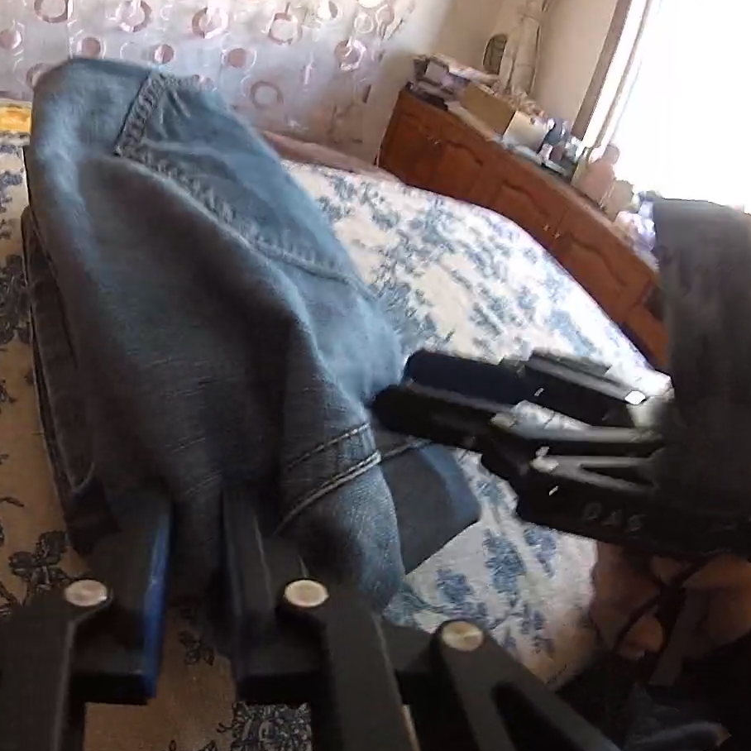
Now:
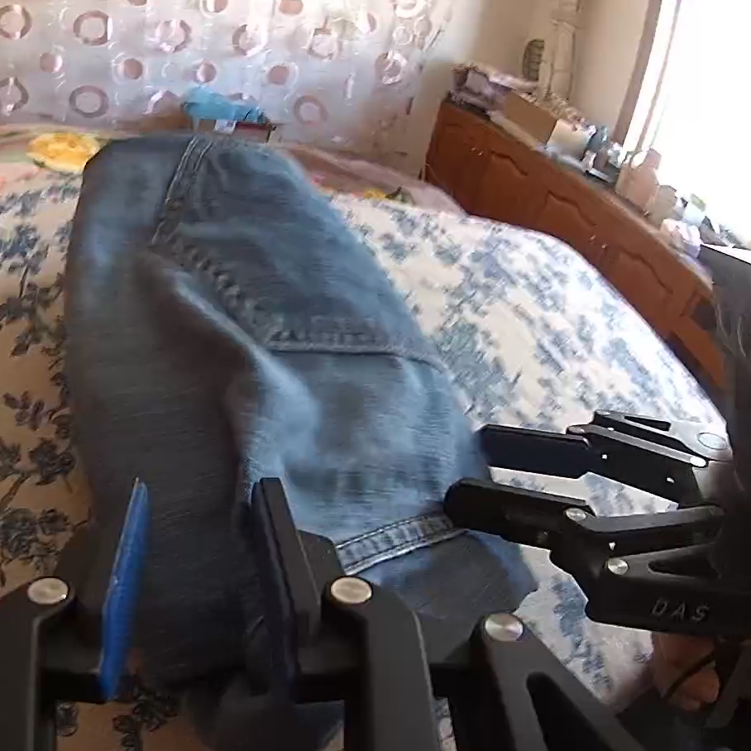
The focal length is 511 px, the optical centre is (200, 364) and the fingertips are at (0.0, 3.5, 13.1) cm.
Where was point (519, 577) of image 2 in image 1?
[461, 499]
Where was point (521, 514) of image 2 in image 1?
[450, 420]
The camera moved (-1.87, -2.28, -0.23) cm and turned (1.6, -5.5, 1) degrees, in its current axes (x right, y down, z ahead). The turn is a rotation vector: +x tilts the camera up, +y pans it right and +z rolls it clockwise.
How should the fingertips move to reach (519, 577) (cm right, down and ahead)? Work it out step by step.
Match in image 1: (461, 499)
Lens distortion: too large to triangulate
Depth by eye ≈ 15.0 cm
Right of the camera ≈ 11.9 cm
Down from the camera ≈ 7.9 cm
From the fingertips = (right, down, depth) - fingertips = (11.9, 7.9, 15.0) - (0.0, 3.5, 13.1) = (11.9, 4.4, 1.9) cm
Would the fingertips close on that exact spot? no
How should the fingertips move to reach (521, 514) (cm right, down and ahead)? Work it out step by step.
Match in image 1: (450, 420)
Lens distortion: too large to triangulate
Depth by eye ≈ 13.7 cm
Right of the camera ≈ 10.5 cm
Down from the camera ≈ 4.9 cm
From the fingertips = (right, down, depth) - fingertips = (10.5, 4.9, 13.7) - (0.0, 3.5, 13.1) = (10.5, 1.4, 0.6) cm
Would the fingertips close on that exact spot? no
